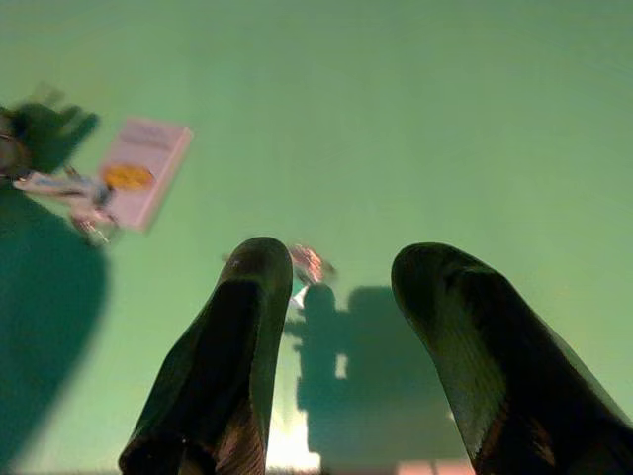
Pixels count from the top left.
Would point [90, 190] be farther from the viewpoint than point [343, 438]? -> Yes.
What depth does the camera see point [370, 165] at? -> ~23.4 cm.
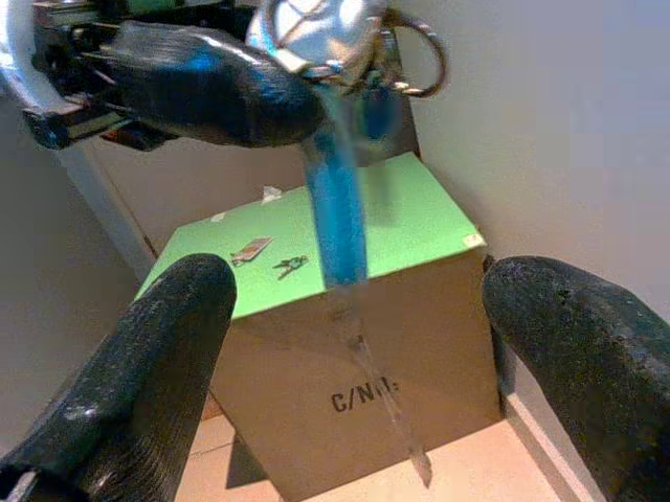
Would point [178, 341] be farther from the viewpoint than point [423, 233]? -> No.
What depth does the camera see point [498, 220] at? -> ~60.8 cm.
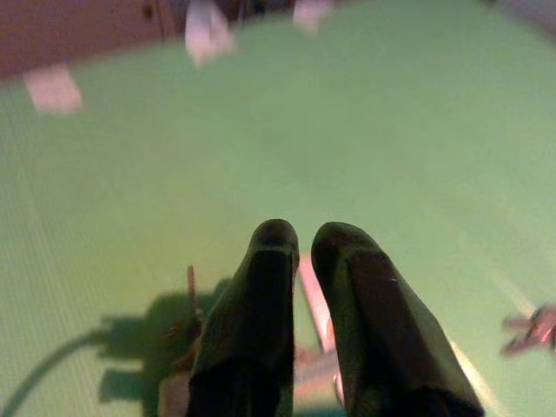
Would point [492, 368] be farther from the viewpoint than point [286, 240]? -> Yes.
What depth does the camera see point [496, 114] at? -> ~31.2 cm.
